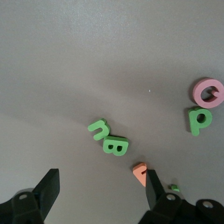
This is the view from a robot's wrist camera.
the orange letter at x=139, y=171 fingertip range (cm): 9.5
